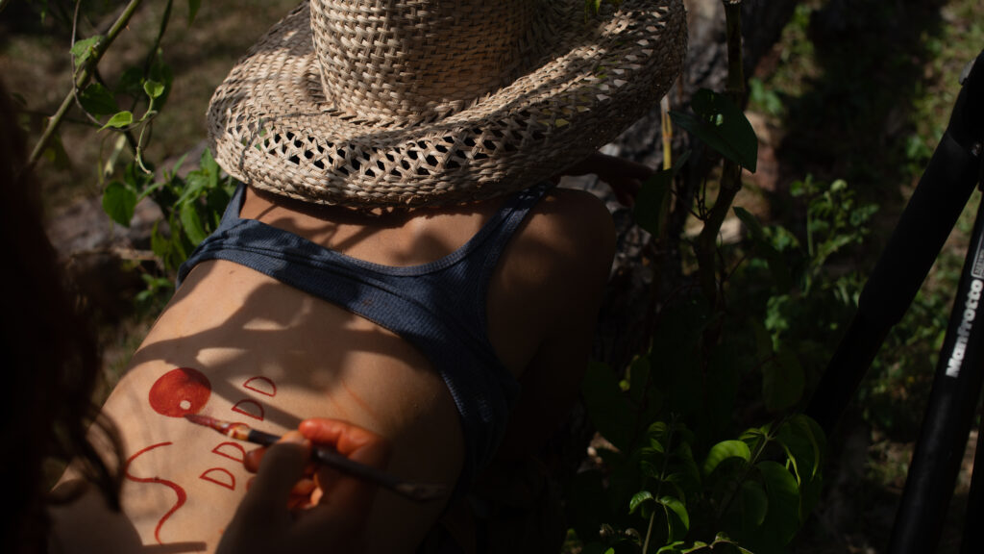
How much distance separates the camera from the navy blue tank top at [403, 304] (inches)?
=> 34.8
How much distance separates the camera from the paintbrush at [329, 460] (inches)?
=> 28.0
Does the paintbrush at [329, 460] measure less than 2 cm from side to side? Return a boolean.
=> True
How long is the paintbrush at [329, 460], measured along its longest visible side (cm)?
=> 16.9
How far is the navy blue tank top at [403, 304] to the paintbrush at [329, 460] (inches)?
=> 7.8
